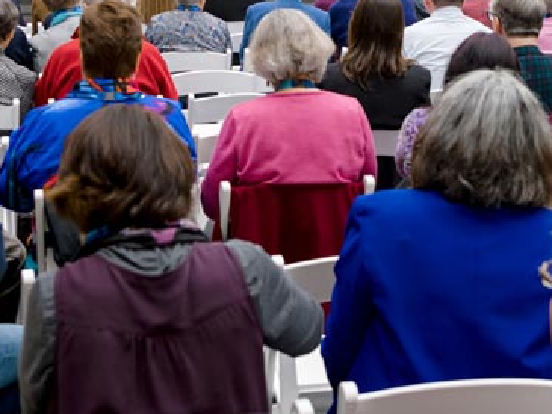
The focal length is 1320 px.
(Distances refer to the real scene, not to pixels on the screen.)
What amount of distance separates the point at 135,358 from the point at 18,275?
4.83ft

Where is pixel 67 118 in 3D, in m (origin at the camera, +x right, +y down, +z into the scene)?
(-0.65, -0.28, 4.17)

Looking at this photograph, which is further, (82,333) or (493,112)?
(493,112)

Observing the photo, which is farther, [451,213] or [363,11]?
[363,11]

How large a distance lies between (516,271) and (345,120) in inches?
60.5

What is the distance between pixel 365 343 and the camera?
2.90m

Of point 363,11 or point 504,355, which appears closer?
point 504,355

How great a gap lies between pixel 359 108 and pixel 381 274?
1555 mm

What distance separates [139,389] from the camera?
2.46 metres

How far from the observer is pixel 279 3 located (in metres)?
7.69

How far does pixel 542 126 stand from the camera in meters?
2.93

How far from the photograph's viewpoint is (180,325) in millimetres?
2485

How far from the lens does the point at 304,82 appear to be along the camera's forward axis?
14.4ft

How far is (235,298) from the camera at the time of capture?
2530 millimetres

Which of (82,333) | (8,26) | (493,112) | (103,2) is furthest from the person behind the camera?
(8,26)

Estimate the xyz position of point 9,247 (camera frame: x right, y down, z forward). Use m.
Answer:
(-0.75, 0.11, 3.81)

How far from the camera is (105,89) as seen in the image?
14.3ft

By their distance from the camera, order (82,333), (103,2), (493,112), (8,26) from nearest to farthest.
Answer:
(82,333) → (493,112) → (103,2) → (8,26)

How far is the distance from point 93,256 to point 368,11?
2.64 m

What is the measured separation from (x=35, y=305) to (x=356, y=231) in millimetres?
723

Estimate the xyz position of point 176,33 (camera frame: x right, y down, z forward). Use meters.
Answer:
(-0.54, -0.94, 7.16)

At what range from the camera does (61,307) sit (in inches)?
97.3

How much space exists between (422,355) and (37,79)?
3301mm
